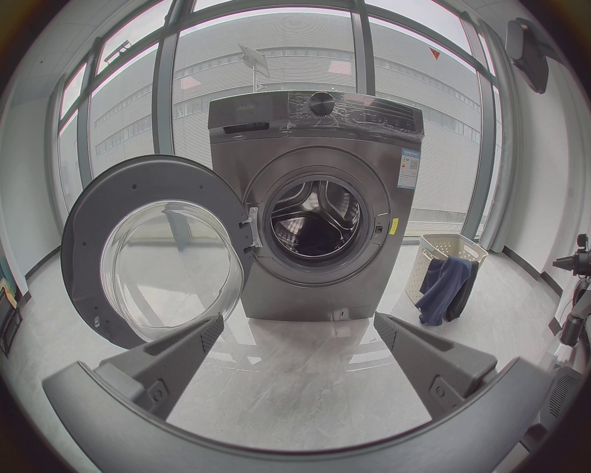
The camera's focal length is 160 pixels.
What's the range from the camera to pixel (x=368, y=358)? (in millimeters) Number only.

498

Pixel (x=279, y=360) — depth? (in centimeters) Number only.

51.4

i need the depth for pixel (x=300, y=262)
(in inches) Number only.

22.1

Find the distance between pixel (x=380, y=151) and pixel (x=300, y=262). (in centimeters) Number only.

42.8

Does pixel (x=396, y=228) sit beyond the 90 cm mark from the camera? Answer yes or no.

No

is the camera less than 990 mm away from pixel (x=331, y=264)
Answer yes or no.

Yes

